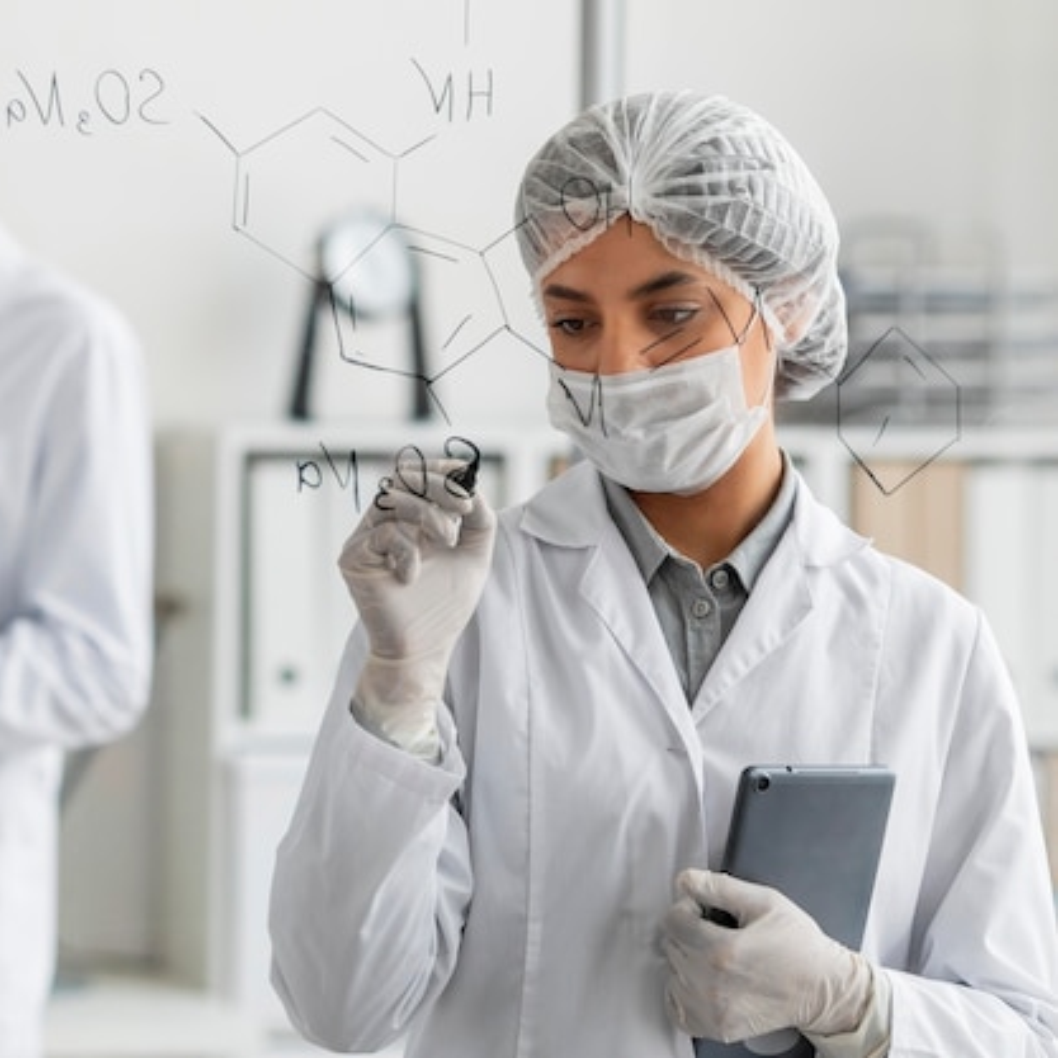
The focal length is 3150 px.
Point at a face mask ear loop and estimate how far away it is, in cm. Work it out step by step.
Location: (770, 348)
Edges: (757, 287), (770, 404)
Span in pixels = sqrt((770 - 757)^2 + (404 - 287)^2) = 118 px
Real span ≈ 7.4 cm
Depth = focal length * real span / span in pixels = 3150 * 7.4 / 118 = 197.5 cm
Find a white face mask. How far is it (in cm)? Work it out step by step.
Location: (660, 422)
Edges: (551, 419), (762, 422)
Span in pixels = sqrt((762 - 551)^2 + (422 - 419)^2) = 211 px
Real span ≈ 13.0 cm
Depth = focal length * real span / span in pixels = 3150 * 13.0 / 211 = 194.1 cm
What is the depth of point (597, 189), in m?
1.953
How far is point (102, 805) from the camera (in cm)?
252.5
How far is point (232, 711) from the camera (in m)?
2.719
